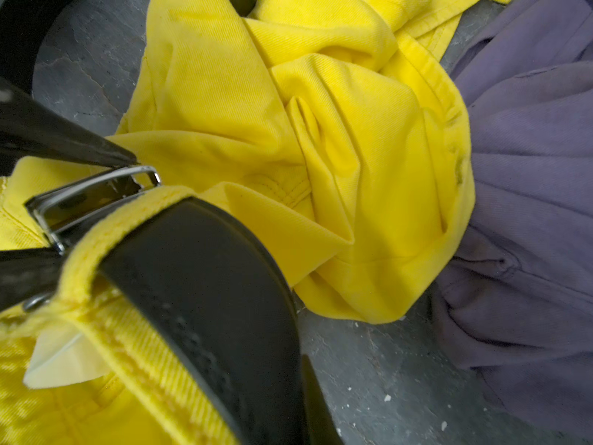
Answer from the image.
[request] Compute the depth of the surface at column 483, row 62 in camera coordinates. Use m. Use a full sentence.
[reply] The surface at column 483, row 62 sits 0.223 m from the camera.
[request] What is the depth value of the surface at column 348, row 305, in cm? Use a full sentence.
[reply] The surface at column 348, row 305 sits 18.5 cm from the camera.
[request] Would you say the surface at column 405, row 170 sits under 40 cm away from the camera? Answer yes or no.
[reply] Yes
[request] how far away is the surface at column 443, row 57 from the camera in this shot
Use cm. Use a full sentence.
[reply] The camera is separated from the surface at column 443, row 57 by 25.6 cm.
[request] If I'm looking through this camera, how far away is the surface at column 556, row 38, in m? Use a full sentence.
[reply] Measured from the camera, the surface at column 556, row 38 is 0.223 m away.
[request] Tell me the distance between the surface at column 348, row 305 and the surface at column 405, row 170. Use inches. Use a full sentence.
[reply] The direct distance between the surface at column 348, row 305 and the surface at column 405, row 170 works out to 3.9 in.
